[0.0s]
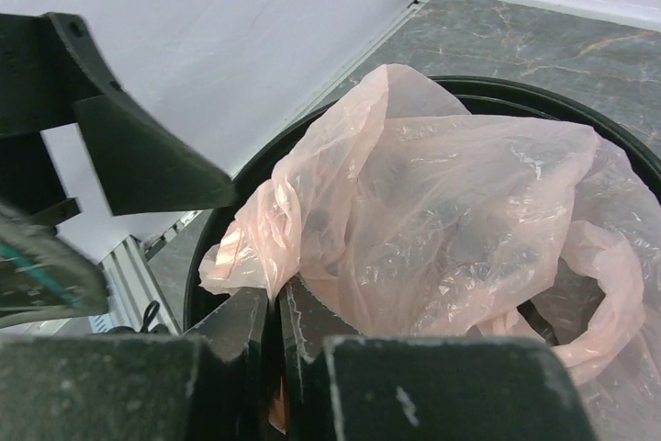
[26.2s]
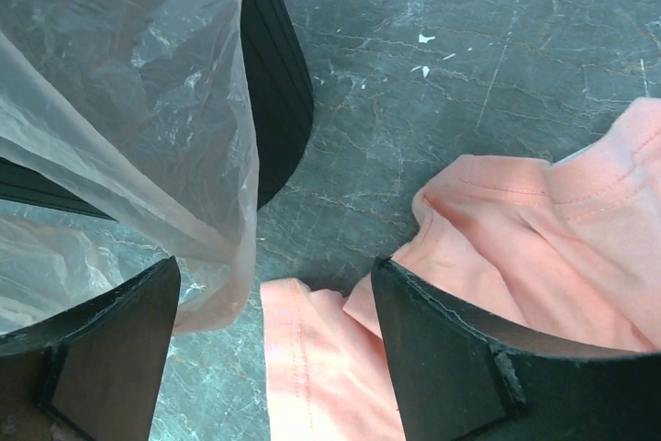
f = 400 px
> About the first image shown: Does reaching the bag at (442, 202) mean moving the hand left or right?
right
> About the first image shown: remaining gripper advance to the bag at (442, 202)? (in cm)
2.3
